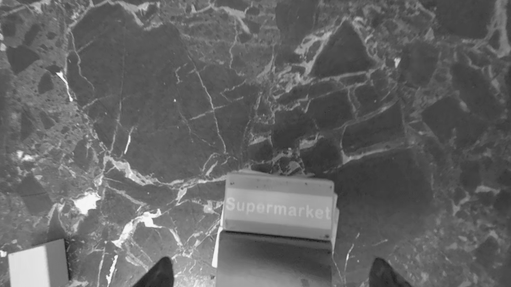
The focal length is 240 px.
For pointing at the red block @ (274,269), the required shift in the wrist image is down.
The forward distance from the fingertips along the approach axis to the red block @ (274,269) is 17 mm.
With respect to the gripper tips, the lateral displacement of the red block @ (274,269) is 4 mm right.
